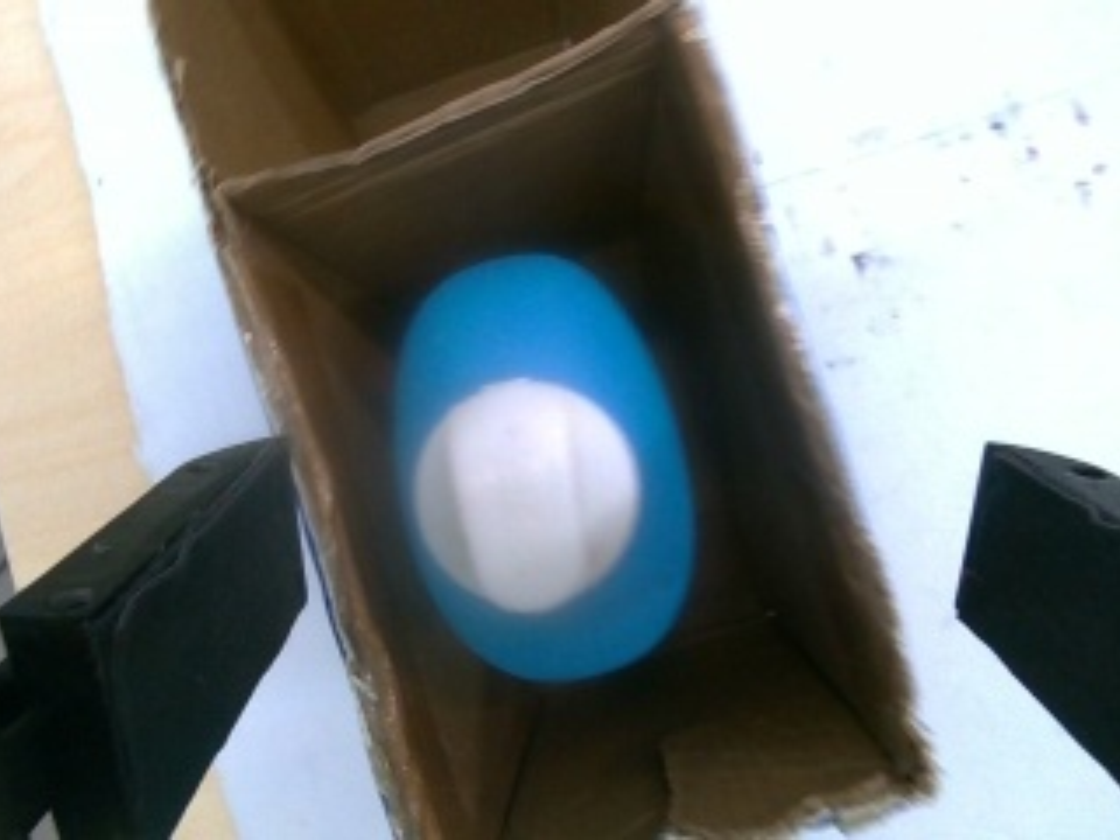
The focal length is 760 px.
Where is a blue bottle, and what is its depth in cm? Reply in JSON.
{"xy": [544, 488], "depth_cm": 11.1}
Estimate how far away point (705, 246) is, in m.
0.175
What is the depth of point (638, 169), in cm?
21.6
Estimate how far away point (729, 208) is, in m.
0.144
